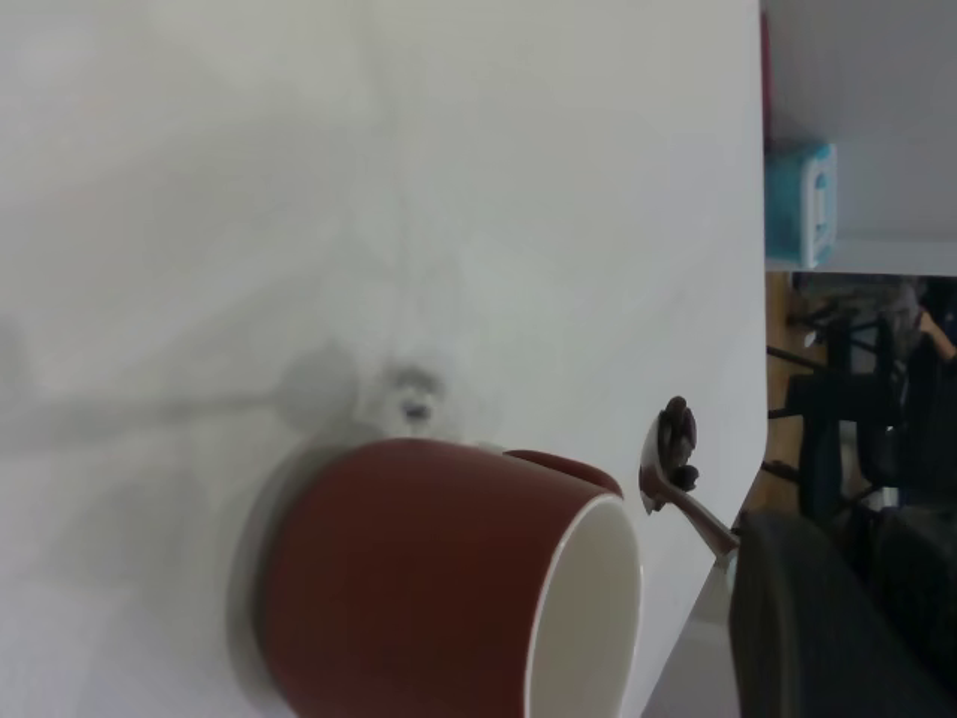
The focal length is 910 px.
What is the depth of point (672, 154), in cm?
51.8
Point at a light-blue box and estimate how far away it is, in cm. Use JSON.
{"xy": [800, 202], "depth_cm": 138.7}
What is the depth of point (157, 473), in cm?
22.7
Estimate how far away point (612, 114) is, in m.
0.441
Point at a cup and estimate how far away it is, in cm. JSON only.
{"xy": [435, 585], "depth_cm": 22.6}
